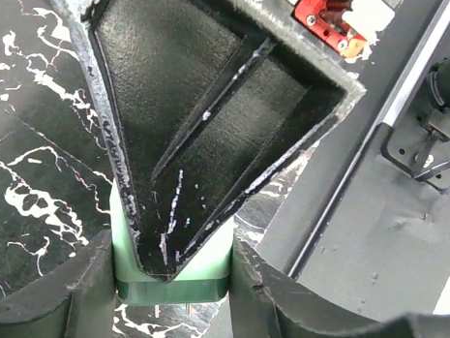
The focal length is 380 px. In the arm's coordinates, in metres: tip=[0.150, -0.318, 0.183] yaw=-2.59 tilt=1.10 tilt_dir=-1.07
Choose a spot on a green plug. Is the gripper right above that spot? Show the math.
Green plug: pixel (172, 288)
Where the gripper would land: (175, 246)
Offset right in the picture ~ -0.003 m
Offset up in the picture ~ -0.016 m
Picture right, in the arm's axes = (cos(yaw), sin(yaw)) = (cos(-2.59), sin(-2.59)) = (-0.852, -0.524)
Picture up, in the arm's axes = (-sin(yaw), cos(yaw)) = (0.524, -0.852)
Move = offset right * picture right + offset up * picture up = -0.003 * (-0.852, -0.524) + (-0.016) * (0.524, -0.852) = (-0.006, 0.015) m
Goal = tip + move = (0.150, -0.318) + (-0.006, 0.015) = (0.144, -0.303) m
Distance to move = sqrt((-0.006)**2 + 0.015**2) = 0.016 m
Lined up (within 0.02 m)? 0.016 < 0.02, so yes
